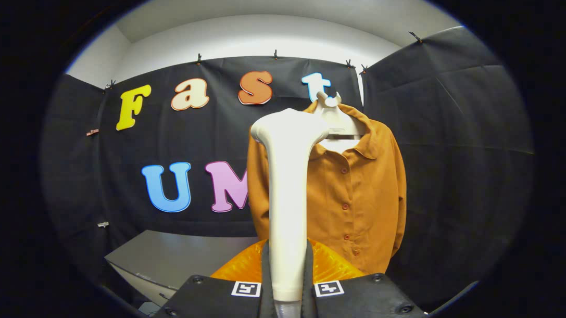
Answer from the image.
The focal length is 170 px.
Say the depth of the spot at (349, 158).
391 millimeters

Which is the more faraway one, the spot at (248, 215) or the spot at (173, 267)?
The spot at (248, 215)

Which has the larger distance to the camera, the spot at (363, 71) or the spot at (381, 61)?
The spot at (363, 71)

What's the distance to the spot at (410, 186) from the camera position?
684 millimeters

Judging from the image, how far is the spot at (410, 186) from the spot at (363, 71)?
1050 millimeters

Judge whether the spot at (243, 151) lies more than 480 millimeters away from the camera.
Yes

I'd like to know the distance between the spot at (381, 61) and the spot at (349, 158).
1032 millimeters

